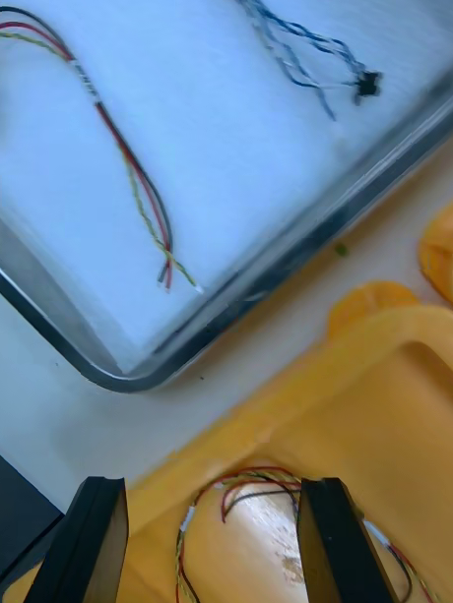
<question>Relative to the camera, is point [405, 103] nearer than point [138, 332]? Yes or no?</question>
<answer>Yes.</answer>
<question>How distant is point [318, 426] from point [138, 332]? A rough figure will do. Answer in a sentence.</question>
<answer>The distance is about 119 millimetres.</answer>
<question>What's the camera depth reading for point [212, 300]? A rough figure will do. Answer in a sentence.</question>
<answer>It's about 203 millimetres away.</answer>
